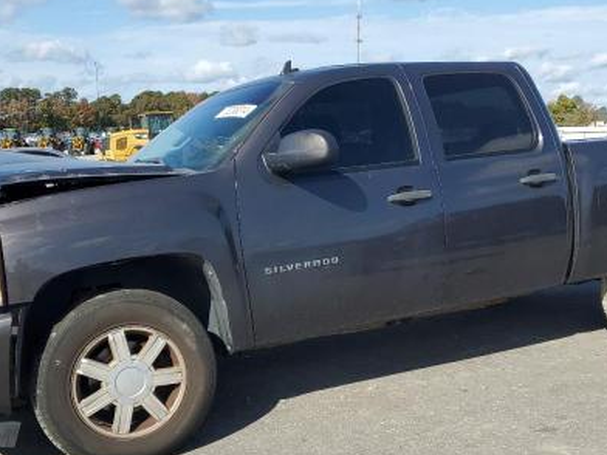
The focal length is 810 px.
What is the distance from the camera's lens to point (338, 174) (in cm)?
420

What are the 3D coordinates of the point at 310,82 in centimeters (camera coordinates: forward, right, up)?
(437, 4, 77)

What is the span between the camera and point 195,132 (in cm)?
468

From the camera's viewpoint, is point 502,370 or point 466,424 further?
point 502,370

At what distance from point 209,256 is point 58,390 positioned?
90 centimetres

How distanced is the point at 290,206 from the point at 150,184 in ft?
2.27

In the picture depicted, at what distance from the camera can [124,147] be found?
2964 cm

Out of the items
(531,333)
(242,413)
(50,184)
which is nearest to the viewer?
(50,184)

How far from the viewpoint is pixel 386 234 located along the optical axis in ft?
13.9

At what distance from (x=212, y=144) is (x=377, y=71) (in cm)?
103

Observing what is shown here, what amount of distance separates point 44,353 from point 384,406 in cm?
180

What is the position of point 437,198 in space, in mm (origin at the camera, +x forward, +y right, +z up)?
(4420, 728, 155)

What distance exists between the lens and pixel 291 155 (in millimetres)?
3925

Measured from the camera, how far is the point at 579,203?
4.98m

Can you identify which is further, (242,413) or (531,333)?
(531,333)

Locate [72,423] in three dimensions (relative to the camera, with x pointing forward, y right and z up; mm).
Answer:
(3527, -1011, -855)

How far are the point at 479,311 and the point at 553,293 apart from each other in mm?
1053

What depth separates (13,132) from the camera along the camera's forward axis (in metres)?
62.6

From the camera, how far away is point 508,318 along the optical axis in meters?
6.20

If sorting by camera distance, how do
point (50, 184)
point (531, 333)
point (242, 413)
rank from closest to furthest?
point (50, 184), point (242, 413), point (531, 333)

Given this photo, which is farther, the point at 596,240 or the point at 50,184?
the point at 596,240

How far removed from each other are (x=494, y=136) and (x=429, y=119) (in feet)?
1.65

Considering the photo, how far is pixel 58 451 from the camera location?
12.9 ft
